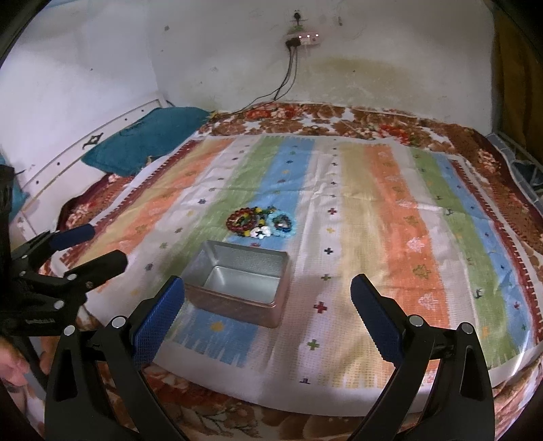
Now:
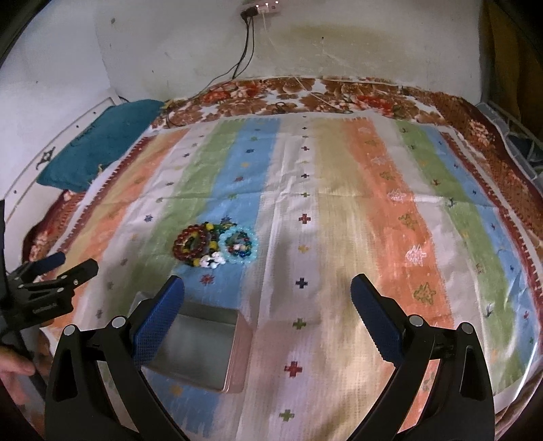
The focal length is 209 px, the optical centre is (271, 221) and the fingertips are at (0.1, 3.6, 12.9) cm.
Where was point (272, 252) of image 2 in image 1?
[307, 231]
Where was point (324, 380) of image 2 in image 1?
[342, 320]
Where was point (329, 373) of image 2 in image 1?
[347, 315]
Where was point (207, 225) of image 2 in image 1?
[256, 208]
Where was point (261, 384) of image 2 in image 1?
[294, 319]
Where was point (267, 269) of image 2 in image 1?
[303, 241]
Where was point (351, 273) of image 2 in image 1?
[365, 250]
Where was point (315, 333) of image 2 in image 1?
[337, 283]
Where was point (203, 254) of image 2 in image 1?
[253, 227]
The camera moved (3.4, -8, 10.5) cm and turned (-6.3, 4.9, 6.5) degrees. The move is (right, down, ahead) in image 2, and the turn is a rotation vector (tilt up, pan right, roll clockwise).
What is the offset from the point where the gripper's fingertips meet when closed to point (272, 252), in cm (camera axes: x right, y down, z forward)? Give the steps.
Same point in image 1: (307, 231)
Lens distortion: small
Corrected for the turn = (307, 231) rotated by (6.3, -4.9, -6.5) degrees = (288, 205)
Parallax in y = 205 - 252 = -47 px
Pixels from centre = 205 - 221 = -16 px
Depth = (focal length * move down - pixels from centre * move ahead) / parallax = (209 * (-8) - (-16) * 10.5) / (-47) = (-1672 - (-168)) / (-47) = -1504 / (-47) = 32.0 cm
Right of the camera = (x - centre x) * depth / focal length = (272 - 271) * 32.0 / 209 = 0.2 cm
Down from the camera = (y - centre y) * depth / focal length = (252 - 221) * 32.0 / 209 = 4.7 cm
Offset = (right, down, depth) - fingertips = (0.2, 4.7, 32.0) - (0.1, 3.6, 12.9) = (0.1, 1.1, 19.1) cm
If I closed now, would that point be between the fingertips? no
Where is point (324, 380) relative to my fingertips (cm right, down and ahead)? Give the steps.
Same point in image 1: (342, 320)
Lens distortion: too large to triangulate
Estimated depth ≈ 18.0 cm
Right of the camera ≈ 6.0 cm
Down from the camera ≈ 17.9 cm
Offset = (right, down, depth) - fingertips = (6.0, 17.9, 18.0) - (0.1, 3.6, 12.9) = (5.9, 14.3, 5.1) cm
If I closed now, would that point be between the fingertips? no
